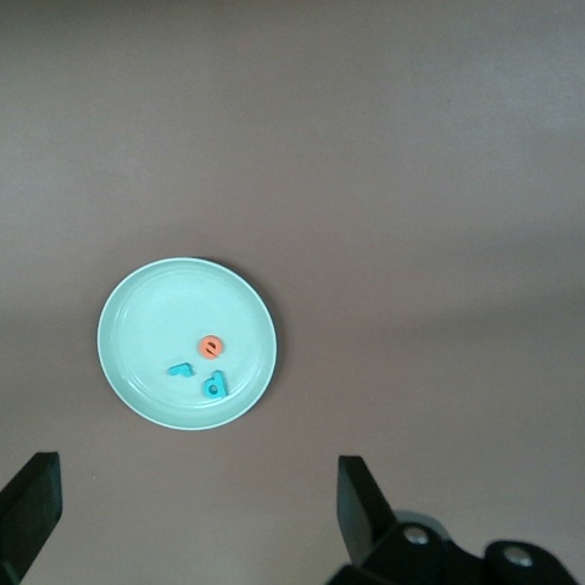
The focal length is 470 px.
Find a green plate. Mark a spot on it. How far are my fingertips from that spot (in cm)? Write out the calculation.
Where the fingertips would meet: at (203, 466), depth ~ 16.4 cm
Green plate: at (178, 301), depth ~ 52.7 cm
Ahead = object depth - fingertip depth = 52.7 - 16.4 = 36.3 cm
Right of the fingertips ~ -5.2 cm
Down from the fingertips ~ -5.2 cm
Distance = sqrt(ahead**2 + right**2 + down**2) = sqrt(36.3**2 + (-5.2)**2 + (-5.2)**2) = 37.0 cm
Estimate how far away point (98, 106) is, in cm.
49.4
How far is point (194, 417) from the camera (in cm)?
54.7
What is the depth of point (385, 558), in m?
0.097
